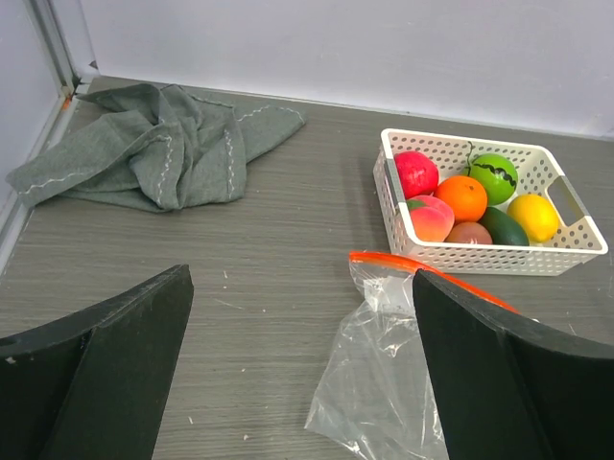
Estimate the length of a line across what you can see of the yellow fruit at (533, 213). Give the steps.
Real size ≈ 7.5 cm
Edges: (518, 196), (552, 235)
Apparent size = √((552 - 518)² + (235 - 196)²) = 52 px
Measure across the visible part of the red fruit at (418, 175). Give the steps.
Real size ≈ 6.4 cm
Edges: (413, 152), (423, 193)
Apparent size = √((423 - 413)² + (193 - 152)²) = 42 px
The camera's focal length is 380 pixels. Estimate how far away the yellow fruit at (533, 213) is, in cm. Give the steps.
Distance from the camera = focal length × real size / apparent size = 380 × 7.5 / 52 = 54.8 cm
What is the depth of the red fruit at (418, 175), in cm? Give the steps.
Distance from the camera = focal length × real size / apparent size = 380 × 6.4 / 42 = 57.9 cm
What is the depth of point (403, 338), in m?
0.458
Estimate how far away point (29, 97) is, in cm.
52.6
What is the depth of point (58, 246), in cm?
44.6
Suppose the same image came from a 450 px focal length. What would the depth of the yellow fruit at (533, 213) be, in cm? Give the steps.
Distance from the camera = focal length × real size / apparent size = 450 × 7.5 / 52 = 64.9 cm
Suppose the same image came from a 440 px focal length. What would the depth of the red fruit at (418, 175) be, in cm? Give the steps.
Distance from the camera = focal length × real size / apparent size = 440 × 6.4 / 42 = 67.0 cm
